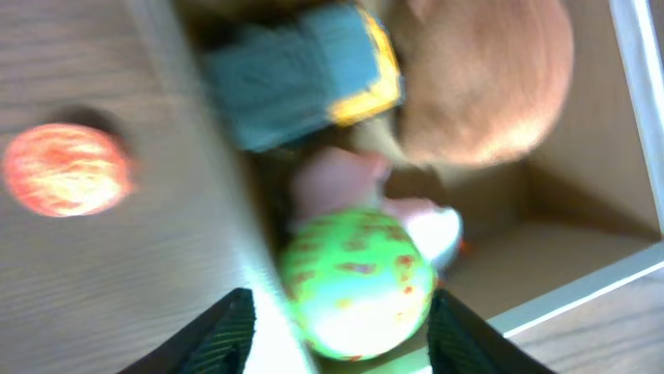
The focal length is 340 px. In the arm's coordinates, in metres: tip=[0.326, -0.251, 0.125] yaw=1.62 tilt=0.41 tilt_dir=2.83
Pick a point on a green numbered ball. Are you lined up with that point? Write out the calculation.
Green numbered ball: pixel (358, 275)
Going straight down, the gripper lands at: (318, 269)
Offset right in the image ≈ 0.015 m
Offset up in the image ≈ -0.003 m
Image right, in the arm's axes = (cos(yaw), sin(yaw)) = (cos(1.62), sin(1.62)) = (-0.049, 0.999)
Image up, in the arm's axes = (-sin(yaw), cos(yaw)) = (-0.999, -0.049)
Move = offset right × image right + offset up × image up = 0.015 × (-0.049, 0.999) + (-0.003) × (-0.999, -0.049) = (0.002, 0.015) m
Target = tip + move = (0.326, -0.251) + (0.002, 0.015) = (0.328, -0.236) m
Distance to move = √(0.002² + 0.015²) = 0.015 m
Lined up (within 0.02 m)? 0.015 < 0.02, so yes
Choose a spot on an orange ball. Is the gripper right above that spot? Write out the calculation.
Orange ball: pixel (67, 181)
Going straight down, the gripper lands at: (318, 269)
Offset right in the image ≈ -0.131 m
Offset up in the image ≈ 0.029 m
Image right, in the arm's axes = (cos(yaw), sin(yaw)) = (cos(1.62), sin(1.62)) = (-0.049, 0.999)
Image up, in the arm's axes = (-sin(yaw), cos(yaw)) = (-0.999, -0.049)
Move = offset right × image right + offset up × image up = -0.131 × (-0.049, 0.999) + 0.029 × (-0.999, -0.049) = (-0.023, -0.132) m
Target = tip + move = (0.326, -0.251) + (-0.023, -0.132) = (0.303, -0.383) m
Distance to move = √((-0.023)² + (-0.132)²) = 0.134 m
Lined up (within 0.02 m)? 0.134 ≥ 0.02, so no
